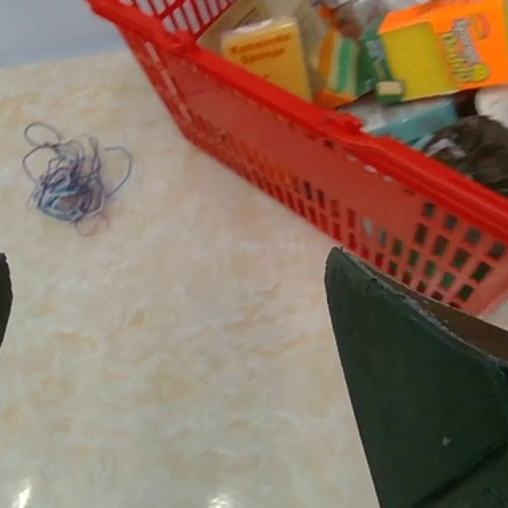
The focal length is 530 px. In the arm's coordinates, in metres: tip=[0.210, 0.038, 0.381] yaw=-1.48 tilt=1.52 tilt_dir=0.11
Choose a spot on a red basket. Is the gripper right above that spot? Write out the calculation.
Red basket: at (464, 245)
Going straight down, the gripper lands at: (282, 471)
Error right in the picture ≈ 0.144 m
Error up in the picture ≈ 0.100 m
Picture right, in the arm's axes = (cos(yaw), sin(yaw)) = (cos(-1.48), sin(-1.48)) = (0.091, -0.996)
Picture up, in the arm's axes = (-sin(yaw), cos(yaw)) = (0.996, 0.091)
Move = error right · picture right + error up · picture up = 0.144 · (0.091, -0.996) + 0.100 · (0.996, 0.091) = (0.113, -0.134) m
Goal = tip + move = (0.210, 0.038) + (0.113, -0.134) = (0.323, -0.096) m
Length of the move = √(0.113² + (-0.134)²) = 0.175 m
Lined up (within 0.02 m)? 0.175 ≥ 0.02, so no
